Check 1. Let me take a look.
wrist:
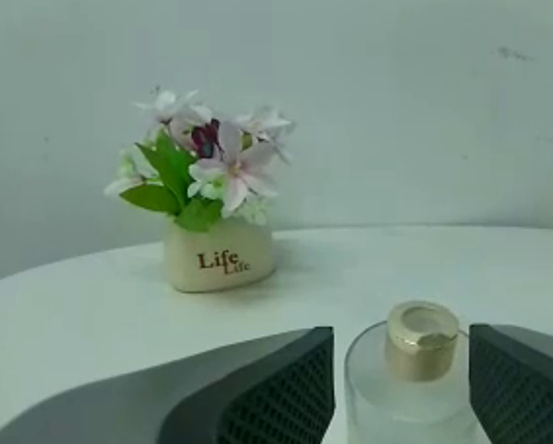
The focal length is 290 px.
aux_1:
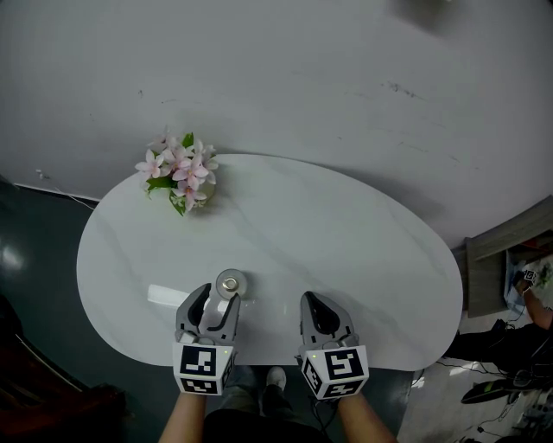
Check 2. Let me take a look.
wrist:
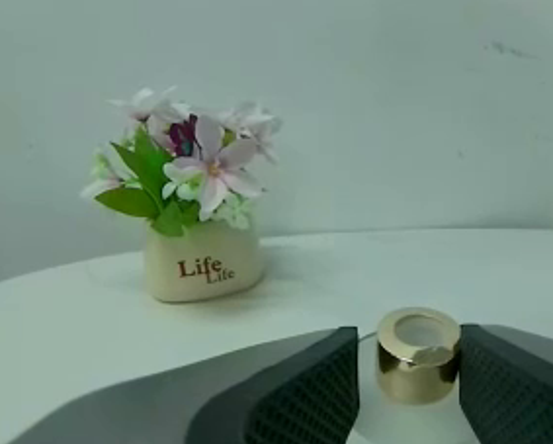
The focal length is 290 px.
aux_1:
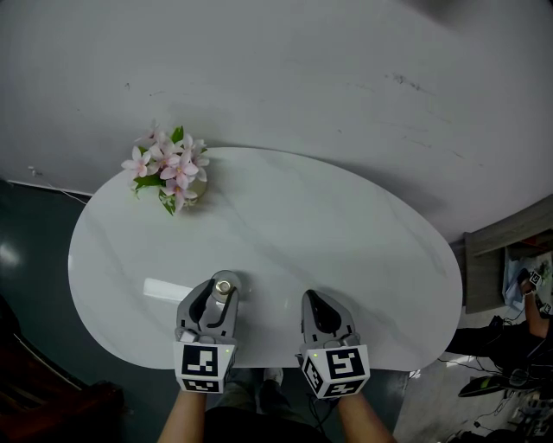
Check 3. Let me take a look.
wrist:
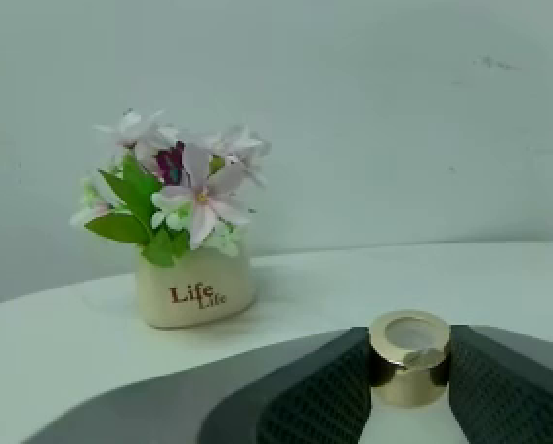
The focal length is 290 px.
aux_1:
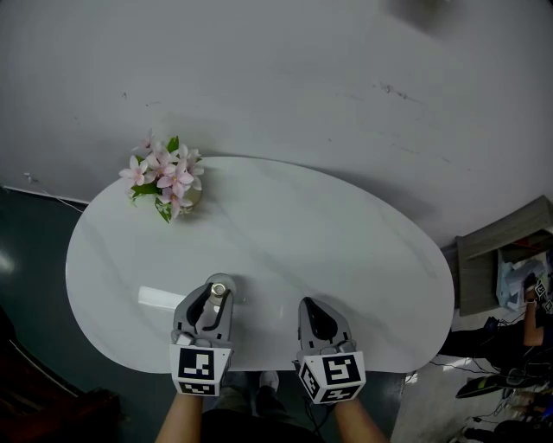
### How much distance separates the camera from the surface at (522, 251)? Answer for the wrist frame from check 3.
It's 0.343 m away.

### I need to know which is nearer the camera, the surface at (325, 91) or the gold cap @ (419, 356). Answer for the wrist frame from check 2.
The gold cap @ (419, 356) is closest.

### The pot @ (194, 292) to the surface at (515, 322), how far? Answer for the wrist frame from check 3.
0.296 m

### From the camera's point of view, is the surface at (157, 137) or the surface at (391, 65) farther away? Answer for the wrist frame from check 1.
The surface at (391, 65), by depth.

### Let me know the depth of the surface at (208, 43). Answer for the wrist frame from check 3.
Looks like 0.386 m.

